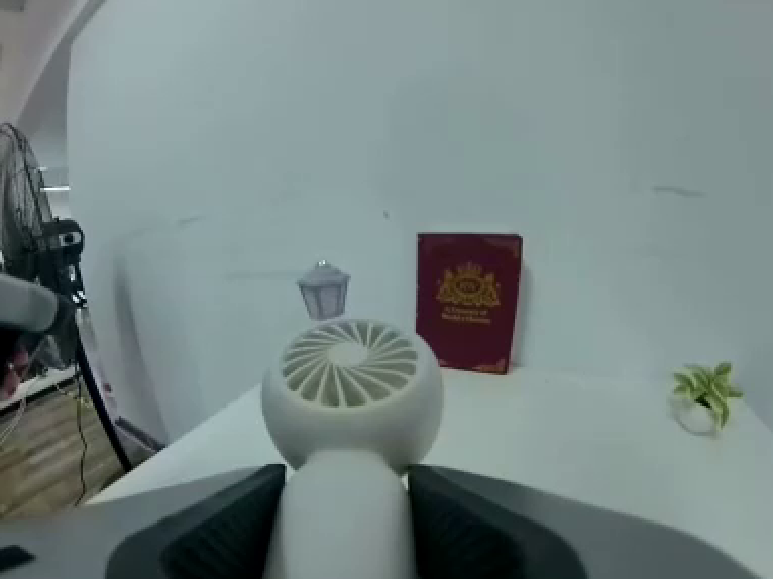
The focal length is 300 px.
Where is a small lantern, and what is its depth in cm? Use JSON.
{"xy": [321, 287], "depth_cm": 41.9}
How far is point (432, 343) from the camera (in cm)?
49.4
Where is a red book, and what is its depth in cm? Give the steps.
Pixel: (469, 275)
Opposite edges: (416, 301), (515, 304)
Span in the image = sqrt((515 - 416)^2 + (304 - 301)^2) = 99 px
Physical span ≈ 15.2 cm
Distance from the camera = focal length * physical span / span in the image = 300 * 15.2 / 99 = 46.1 cm
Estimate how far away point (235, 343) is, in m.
0.771
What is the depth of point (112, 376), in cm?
131.4
